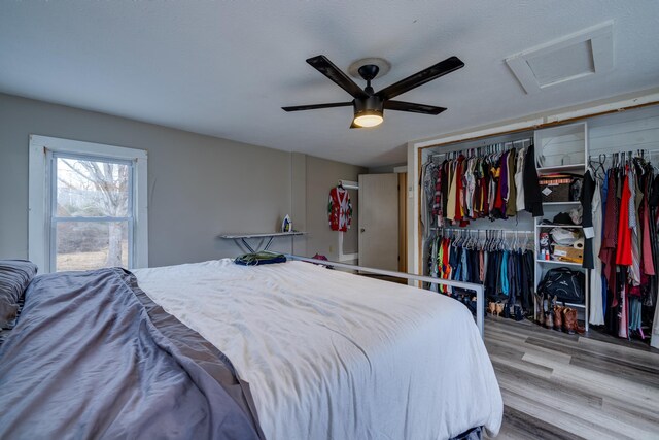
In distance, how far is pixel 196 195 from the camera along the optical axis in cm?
339

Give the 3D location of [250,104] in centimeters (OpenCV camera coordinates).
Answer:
(-74, -108, 257)

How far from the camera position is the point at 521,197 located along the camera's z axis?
116 inches

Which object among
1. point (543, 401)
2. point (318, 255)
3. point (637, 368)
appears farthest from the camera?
point (318, 255)

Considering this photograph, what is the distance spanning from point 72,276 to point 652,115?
4953mm

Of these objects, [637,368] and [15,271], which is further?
[637,368]

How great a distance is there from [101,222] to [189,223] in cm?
83

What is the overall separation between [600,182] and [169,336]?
3693mm

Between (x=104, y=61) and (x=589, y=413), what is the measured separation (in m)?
3.74

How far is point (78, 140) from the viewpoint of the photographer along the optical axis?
104 inches

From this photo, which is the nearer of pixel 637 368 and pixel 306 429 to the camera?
pixel 306 429

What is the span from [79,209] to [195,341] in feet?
9.23

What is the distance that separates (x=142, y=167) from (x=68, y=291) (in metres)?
1.96

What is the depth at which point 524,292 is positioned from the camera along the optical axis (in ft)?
9.97

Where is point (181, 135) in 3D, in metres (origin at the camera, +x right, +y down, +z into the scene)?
(-1.79, -1.02, 3.30)

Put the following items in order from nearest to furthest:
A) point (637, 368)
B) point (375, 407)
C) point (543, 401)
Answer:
point (375, 407)
point (543, 401)
point (637, 368)

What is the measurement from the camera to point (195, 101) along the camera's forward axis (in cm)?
249

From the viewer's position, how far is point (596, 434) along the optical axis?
143 centimetres

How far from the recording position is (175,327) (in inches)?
39.6

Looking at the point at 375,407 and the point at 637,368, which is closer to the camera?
the point at 375,407

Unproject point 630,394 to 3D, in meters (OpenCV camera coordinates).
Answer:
(1.92, 1.11, 1.75)

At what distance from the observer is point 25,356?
79 centimetres

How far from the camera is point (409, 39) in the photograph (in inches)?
65.1
